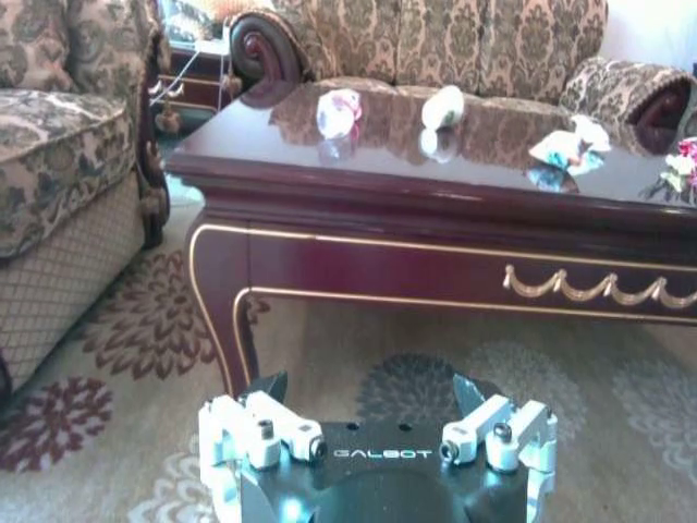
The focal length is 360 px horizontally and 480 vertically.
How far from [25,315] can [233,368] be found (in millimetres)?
512

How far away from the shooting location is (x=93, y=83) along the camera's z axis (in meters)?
1.119

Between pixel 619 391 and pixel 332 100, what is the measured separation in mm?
1074

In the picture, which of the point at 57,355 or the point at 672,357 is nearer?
the point at 57,355

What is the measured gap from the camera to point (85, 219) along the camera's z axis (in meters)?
0.978

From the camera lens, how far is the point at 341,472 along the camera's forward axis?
116 millimetres

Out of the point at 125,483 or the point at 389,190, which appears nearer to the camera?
the point at 389,190

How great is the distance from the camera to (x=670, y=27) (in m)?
2.496

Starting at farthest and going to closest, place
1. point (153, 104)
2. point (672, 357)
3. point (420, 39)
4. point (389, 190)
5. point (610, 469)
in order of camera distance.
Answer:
point (420, 39) → point (153, 104) → point (672, 357) → point (610, 469) → point (389, 190)

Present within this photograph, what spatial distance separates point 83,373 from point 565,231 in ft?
3.870

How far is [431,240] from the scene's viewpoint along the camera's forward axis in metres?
0.670

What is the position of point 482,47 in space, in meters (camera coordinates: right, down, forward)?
(0.814, -1.013, 2.211)

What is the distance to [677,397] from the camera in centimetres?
108.1

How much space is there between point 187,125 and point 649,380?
2136 mm

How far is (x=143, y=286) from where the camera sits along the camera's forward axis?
4.036ft

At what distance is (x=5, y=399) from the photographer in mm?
787

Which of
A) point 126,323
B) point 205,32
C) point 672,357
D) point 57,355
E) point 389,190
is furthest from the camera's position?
point 205,32

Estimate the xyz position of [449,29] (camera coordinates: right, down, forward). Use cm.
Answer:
(59.3, -107.8, 217.7)

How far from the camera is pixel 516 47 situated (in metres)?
2.188

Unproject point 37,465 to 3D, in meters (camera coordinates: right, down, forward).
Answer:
(-0.673, 0.325, 0.751)

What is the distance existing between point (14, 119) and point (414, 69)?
1.930m

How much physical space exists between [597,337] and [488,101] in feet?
3.675

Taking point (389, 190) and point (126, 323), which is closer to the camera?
point (389, 190)
